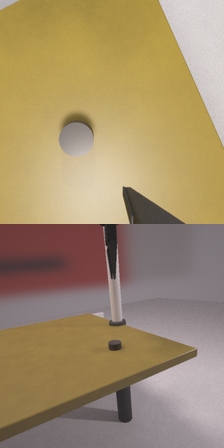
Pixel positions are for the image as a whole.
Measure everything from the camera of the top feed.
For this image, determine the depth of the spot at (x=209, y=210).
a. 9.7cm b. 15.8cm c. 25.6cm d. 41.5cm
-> d
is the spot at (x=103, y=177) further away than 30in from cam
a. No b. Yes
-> a
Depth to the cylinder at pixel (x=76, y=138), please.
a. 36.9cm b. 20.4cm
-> a
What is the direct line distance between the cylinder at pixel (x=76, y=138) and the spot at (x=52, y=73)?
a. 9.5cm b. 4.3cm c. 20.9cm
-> a
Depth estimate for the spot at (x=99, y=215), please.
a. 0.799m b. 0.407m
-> b
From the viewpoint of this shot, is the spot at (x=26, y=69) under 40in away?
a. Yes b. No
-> a
